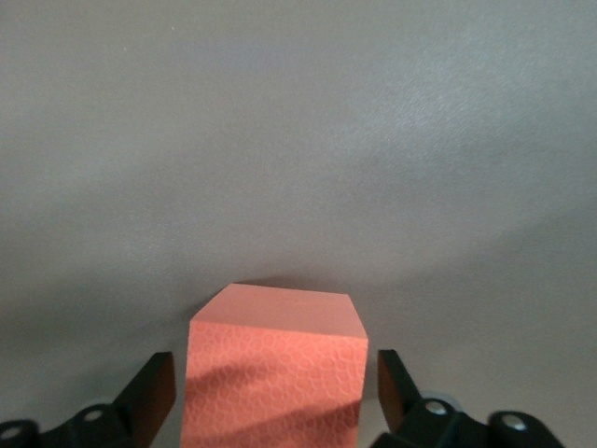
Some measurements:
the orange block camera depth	11.8 cm
